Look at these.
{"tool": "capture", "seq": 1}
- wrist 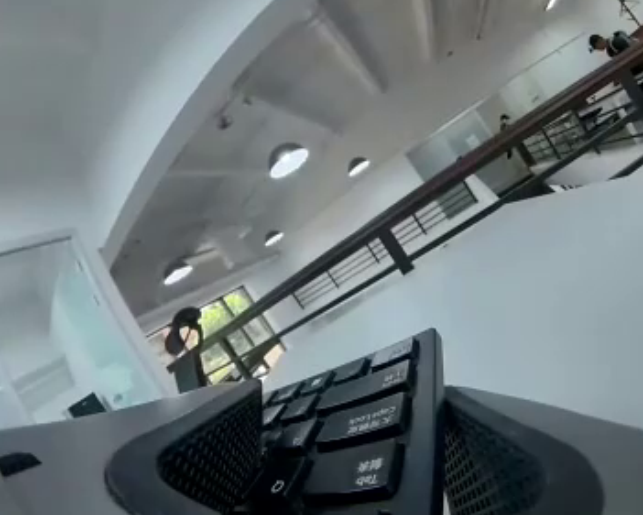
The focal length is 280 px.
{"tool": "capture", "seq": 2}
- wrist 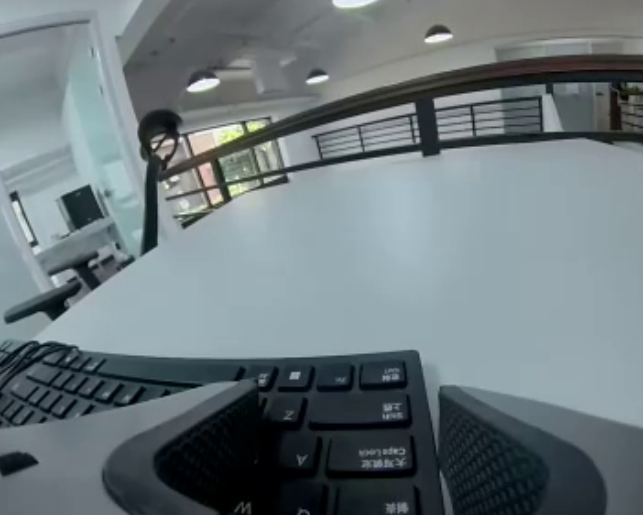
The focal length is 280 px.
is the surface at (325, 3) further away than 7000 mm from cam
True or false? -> false
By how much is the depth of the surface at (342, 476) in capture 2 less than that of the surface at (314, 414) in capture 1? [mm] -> 24 mm
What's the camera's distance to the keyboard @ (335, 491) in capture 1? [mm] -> 62 mm
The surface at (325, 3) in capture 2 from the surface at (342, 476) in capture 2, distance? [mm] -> 5588 mm
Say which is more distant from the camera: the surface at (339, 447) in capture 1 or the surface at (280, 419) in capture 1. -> the surface at (280, 419) in capture 1
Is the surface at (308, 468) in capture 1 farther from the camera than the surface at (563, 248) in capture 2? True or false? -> false
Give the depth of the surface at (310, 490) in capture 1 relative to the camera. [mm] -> 66 mm
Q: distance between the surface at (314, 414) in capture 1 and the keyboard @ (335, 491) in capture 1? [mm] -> 39 mm
